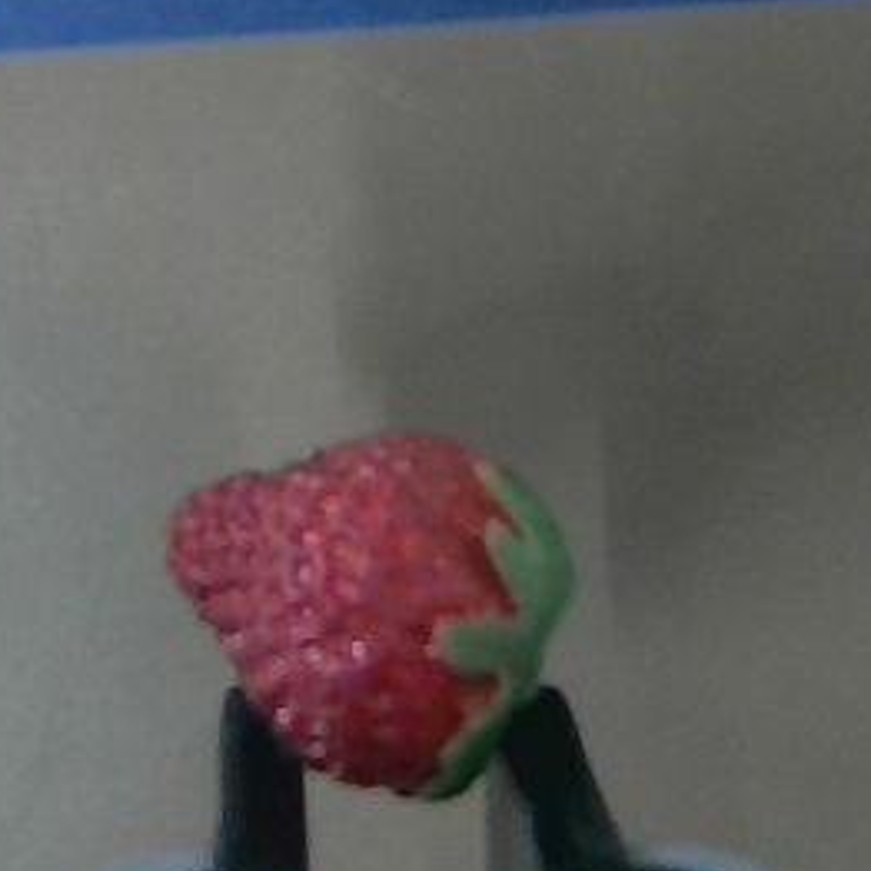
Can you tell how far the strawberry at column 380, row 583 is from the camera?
0.137 metres
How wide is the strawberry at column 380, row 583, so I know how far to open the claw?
0.033 metres
